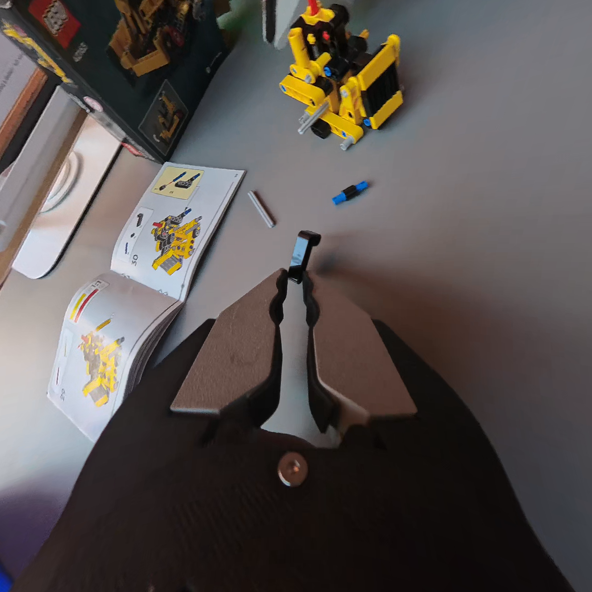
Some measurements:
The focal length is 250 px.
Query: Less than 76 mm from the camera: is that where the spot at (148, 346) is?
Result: no
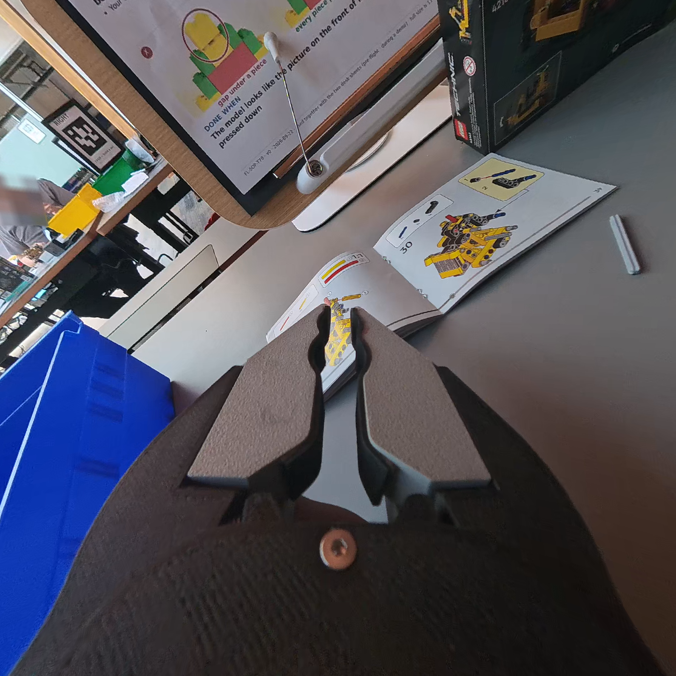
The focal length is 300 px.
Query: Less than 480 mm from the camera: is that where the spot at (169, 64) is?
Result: yes
